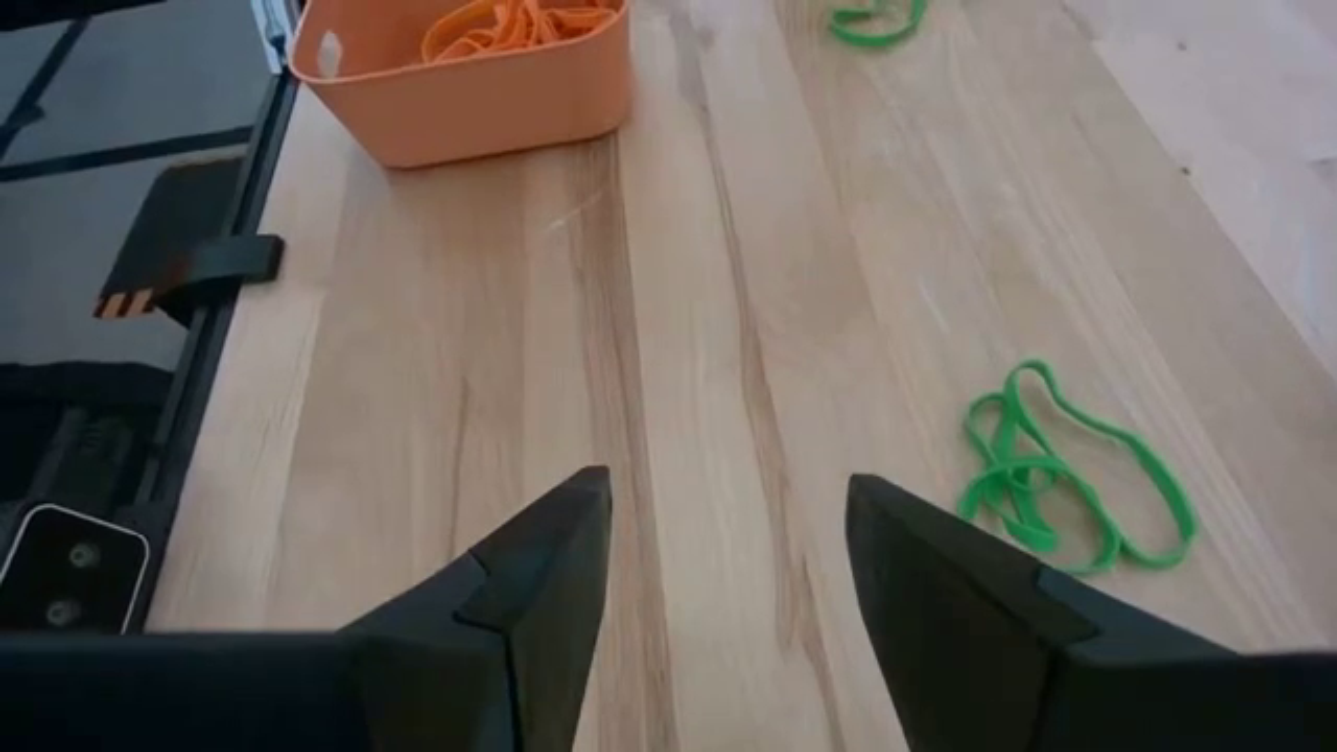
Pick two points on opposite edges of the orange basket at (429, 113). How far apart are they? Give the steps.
Actual span ≈ 13.8 cm
Opposite edges: (308, 83), (629, 83)
Span in pixels = 629 − 308 = 321 px
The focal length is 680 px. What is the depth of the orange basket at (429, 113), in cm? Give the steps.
Depth = focal length × actual span / span in pixels = 680 × 13.8 / 321 = 29.2 cm
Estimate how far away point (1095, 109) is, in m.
0.303
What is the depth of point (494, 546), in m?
0.075
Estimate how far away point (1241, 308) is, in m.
0.244
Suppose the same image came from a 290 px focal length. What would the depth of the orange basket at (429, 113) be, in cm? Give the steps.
Depth = focal length × actual span / span in pixels = 290 × 13.8 / 321 = 12.5 cm
